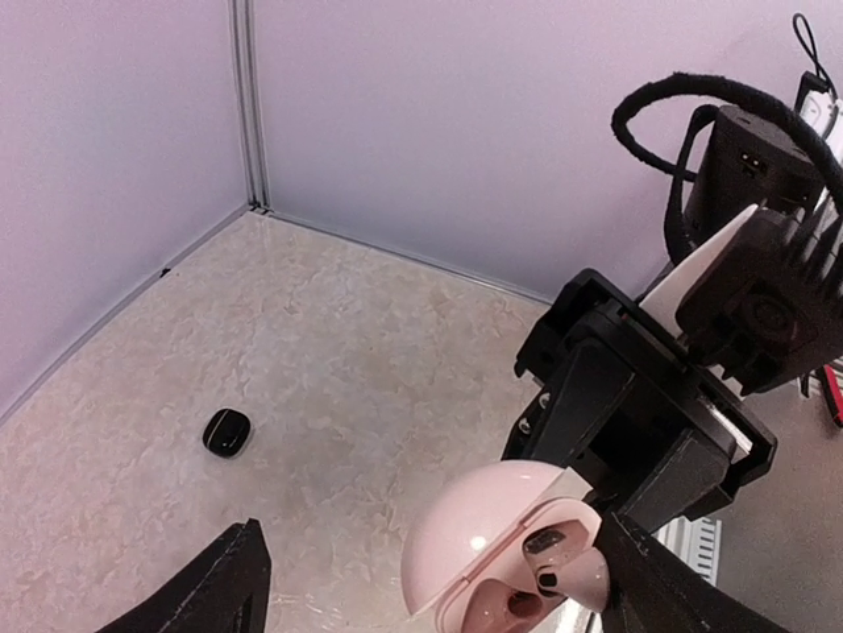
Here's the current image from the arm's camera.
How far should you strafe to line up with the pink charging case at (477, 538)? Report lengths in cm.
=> Right: 1.0 cm.
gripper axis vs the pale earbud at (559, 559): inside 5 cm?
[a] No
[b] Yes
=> b
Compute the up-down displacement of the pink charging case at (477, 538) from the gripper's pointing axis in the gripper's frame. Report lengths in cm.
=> Up: 0.9 cm.
